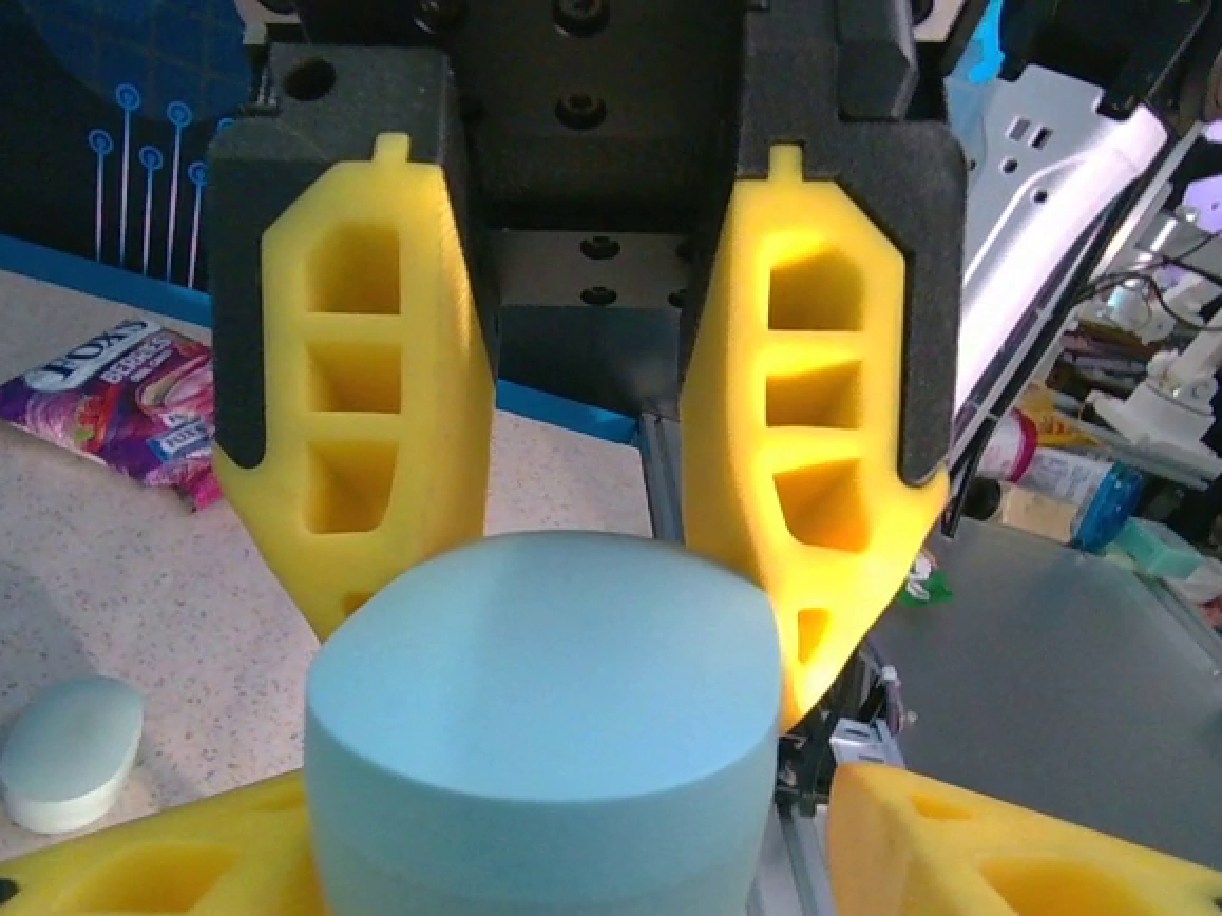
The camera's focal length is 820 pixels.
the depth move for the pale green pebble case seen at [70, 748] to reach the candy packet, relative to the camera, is farther
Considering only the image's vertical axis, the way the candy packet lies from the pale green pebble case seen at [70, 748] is up.
